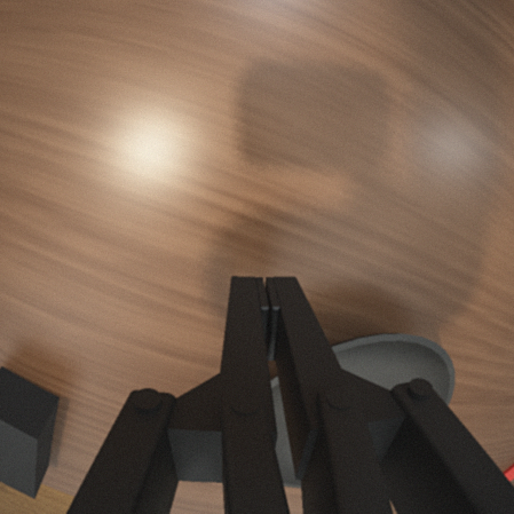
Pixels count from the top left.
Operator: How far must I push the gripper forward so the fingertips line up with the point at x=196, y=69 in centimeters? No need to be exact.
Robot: 2 centimeters
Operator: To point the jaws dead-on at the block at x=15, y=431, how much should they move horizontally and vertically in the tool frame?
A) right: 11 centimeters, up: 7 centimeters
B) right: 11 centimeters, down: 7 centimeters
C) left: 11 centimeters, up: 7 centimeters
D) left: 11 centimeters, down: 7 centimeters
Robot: D)
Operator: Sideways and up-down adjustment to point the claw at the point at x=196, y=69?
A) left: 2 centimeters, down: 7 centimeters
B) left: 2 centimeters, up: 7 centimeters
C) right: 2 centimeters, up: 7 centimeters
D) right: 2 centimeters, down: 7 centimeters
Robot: B)
